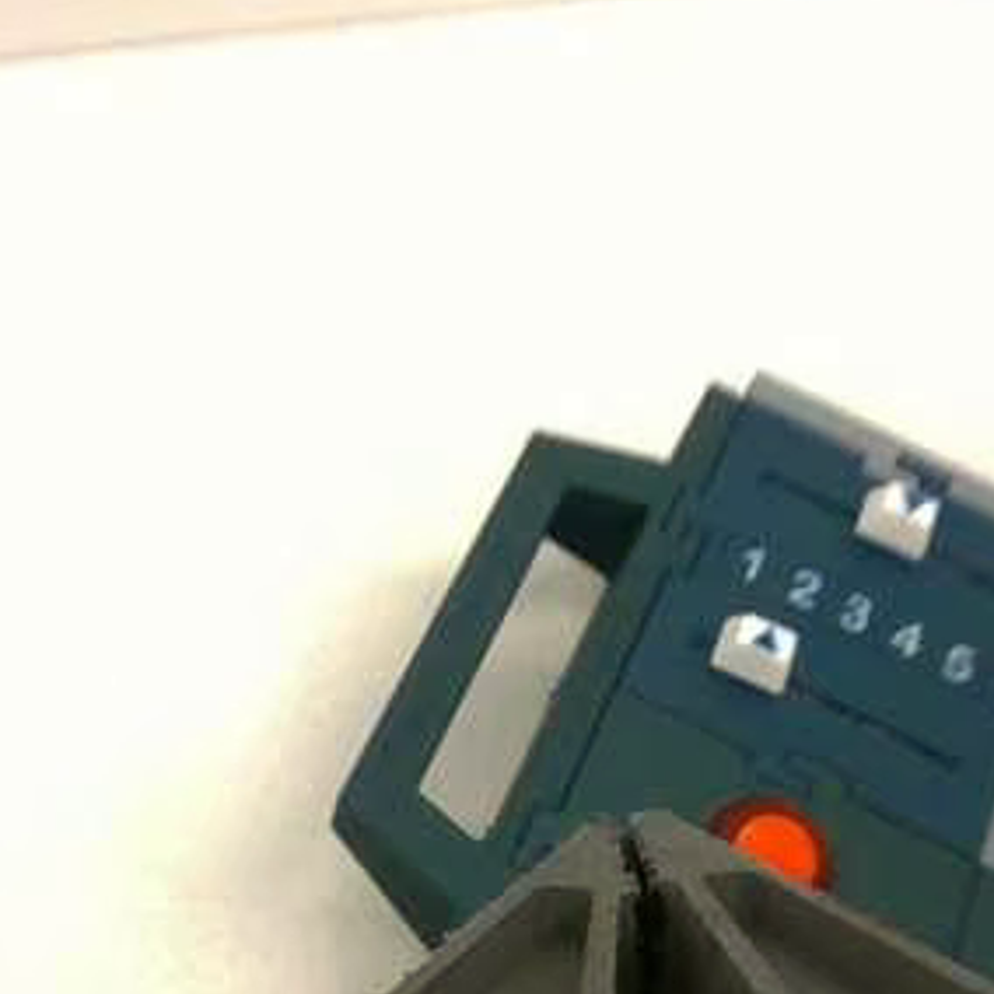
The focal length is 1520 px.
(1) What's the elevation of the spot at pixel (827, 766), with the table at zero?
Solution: 8.8 centimeters
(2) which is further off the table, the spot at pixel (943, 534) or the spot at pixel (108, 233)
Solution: the spot at pixel (943, 534)
